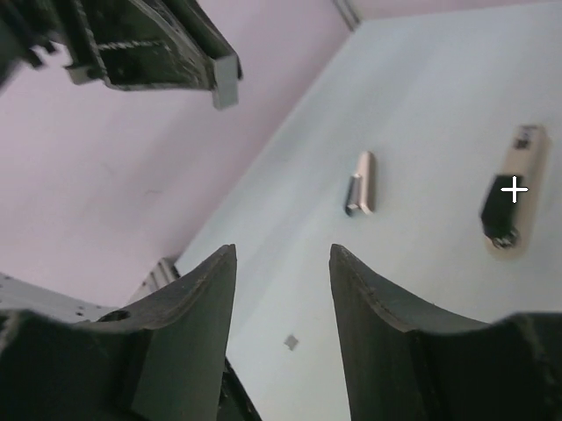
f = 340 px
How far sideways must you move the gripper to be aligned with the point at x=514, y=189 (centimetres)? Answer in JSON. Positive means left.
{"left_cm": -22.0}
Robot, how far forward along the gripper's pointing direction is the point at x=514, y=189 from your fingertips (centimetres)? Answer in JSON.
{"value_cm": 14.2}
